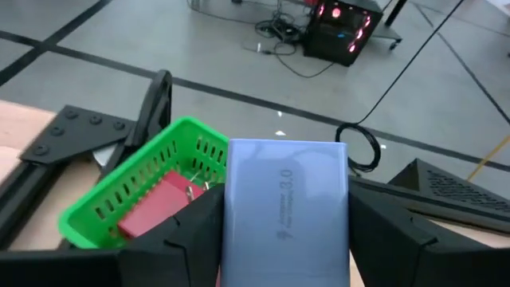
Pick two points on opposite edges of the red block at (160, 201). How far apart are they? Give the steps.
Physical size ≈ 5.5 cm
Edges: (122, 230), (188, 181)
Size in the image = √((188 - 122)² + (230 - 181)²) = 82 px
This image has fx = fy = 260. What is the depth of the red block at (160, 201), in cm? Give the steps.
Distance from the camera = focal length × physical size / size in the image = 260 × 5.5 / 82 = 17.4 cm
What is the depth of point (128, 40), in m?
1.82
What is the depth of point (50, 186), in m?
0.20
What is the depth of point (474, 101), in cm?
244.7
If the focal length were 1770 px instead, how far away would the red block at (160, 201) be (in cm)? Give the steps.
Distance from the camera = focal length × physical size / size in the image = 1770 × 5.5 / 82 = 118.7 cm
